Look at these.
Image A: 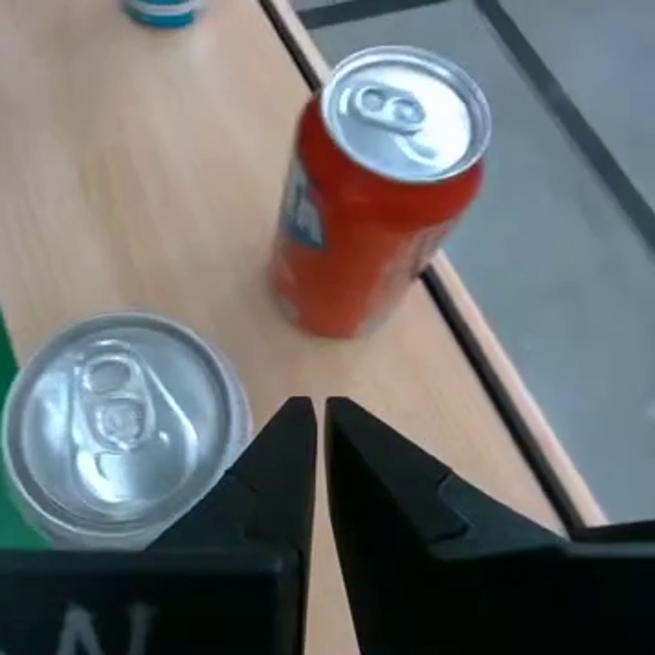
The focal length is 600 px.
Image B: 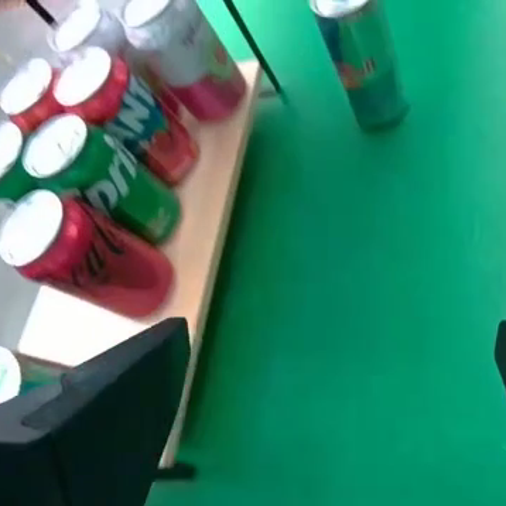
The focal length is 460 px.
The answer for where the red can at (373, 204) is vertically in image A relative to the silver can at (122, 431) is up.
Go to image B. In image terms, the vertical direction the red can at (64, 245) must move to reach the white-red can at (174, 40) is up.
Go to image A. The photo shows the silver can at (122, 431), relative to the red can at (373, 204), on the left.
